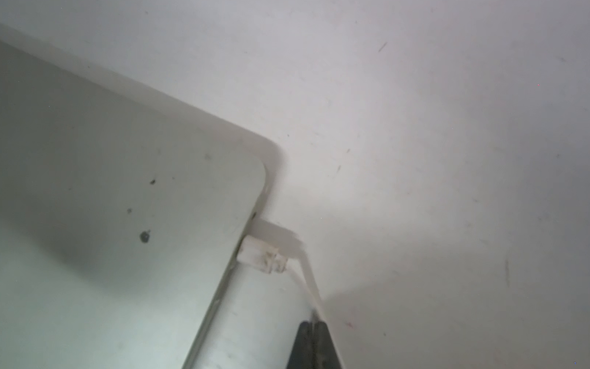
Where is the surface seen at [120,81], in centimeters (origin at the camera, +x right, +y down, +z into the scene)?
(-8.4, -4.6, 12.7)

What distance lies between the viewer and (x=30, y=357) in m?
0.093

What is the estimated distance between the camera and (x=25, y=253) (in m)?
0.101

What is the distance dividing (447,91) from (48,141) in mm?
175

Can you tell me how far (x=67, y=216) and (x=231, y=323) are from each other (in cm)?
7.7

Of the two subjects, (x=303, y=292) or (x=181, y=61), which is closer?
(x=303, y=292)

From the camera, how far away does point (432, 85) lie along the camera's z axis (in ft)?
0.365

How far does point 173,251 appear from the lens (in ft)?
0.315

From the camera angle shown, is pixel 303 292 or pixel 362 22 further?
pixel 362 22

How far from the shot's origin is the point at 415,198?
3.99 inches

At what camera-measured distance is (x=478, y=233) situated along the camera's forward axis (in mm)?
96

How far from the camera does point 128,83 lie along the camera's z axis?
4.95 inches

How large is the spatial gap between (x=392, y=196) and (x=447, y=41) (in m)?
0.075

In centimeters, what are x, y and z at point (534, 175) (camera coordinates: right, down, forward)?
(10.1, -0.3, 9.8)

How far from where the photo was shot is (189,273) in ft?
0.310

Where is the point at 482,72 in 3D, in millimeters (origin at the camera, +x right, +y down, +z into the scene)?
(86, -47, 110)

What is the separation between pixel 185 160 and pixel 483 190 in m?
0.124

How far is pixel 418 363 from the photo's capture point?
0.290 feet

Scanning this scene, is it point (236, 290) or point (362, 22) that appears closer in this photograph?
point (236, 290)

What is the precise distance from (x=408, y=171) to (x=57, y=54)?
0.181 metres

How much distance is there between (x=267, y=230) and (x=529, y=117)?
0.123 m
